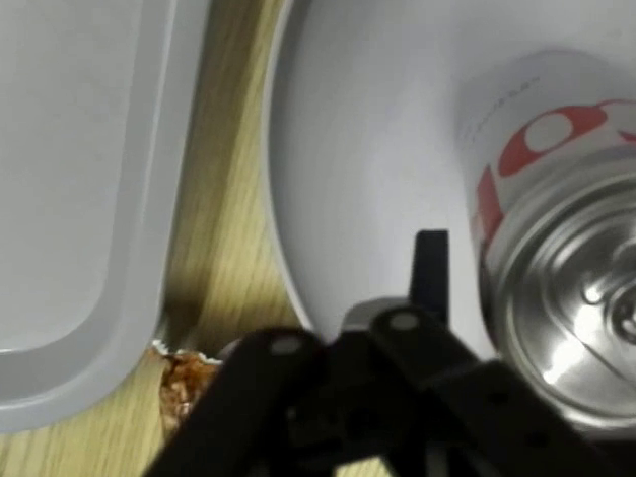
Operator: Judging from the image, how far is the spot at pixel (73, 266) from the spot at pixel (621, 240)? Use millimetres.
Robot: Roughly 174 millimetres
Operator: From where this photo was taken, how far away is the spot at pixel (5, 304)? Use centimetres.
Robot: Roughly 25.5 centimetres
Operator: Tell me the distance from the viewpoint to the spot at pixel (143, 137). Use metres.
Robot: Roughly 0.218 metres
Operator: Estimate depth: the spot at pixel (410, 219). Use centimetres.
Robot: Roughly 23.2 centimetres
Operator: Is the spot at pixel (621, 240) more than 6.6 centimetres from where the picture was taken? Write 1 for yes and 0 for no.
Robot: 1
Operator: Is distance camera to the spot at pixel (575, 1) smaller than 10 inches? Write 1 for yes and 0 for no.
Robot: 1
